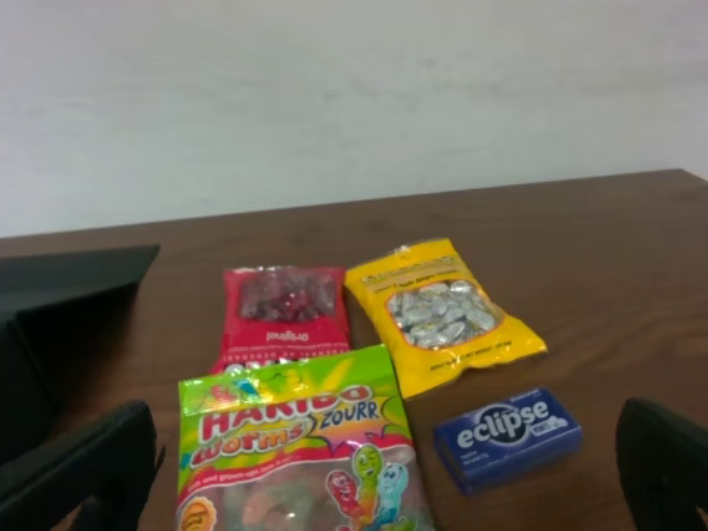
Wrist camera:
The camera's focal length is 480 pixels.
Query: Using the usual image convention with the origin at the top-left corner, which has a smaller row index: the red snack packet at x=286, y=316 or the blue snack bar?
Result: the red snack packet
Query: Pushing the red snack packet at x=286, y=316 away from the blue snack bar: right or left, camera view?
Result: left
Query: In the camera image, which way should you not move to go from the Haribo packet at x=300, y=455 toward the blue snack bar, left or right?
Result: left
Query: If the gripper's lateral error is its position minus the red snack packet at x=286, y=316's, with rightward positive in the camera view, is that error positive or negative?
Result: positive
